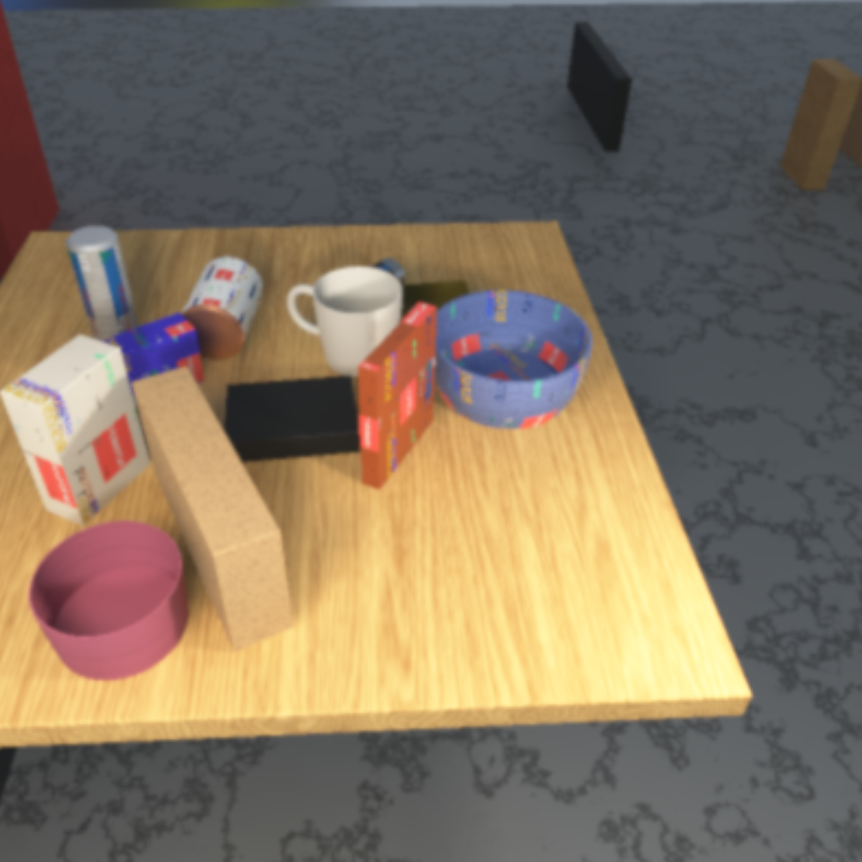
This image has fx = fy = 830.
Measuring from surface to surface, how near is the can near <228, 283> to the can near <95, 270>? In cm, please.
Approximately 6 cm.
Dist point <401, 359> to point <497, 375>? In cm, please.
Approximately 21 cm.
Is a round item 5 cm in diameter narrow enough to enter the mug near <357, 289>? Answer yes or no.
Yes.
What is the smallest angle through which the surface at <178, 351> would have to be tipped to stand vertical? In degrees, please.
Approximately 0 deg.
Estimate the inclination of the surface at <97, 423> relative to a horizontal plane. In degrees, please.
Approximately 90 deg.
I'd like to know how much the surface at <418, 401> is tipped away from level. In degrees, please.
Approximately 90 deg.
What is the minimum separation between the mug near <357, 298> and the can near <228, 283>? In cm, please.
Approximately 4 cm.
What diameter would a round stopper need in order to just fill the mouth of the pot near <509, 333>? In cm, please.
Approximately 16 cm.
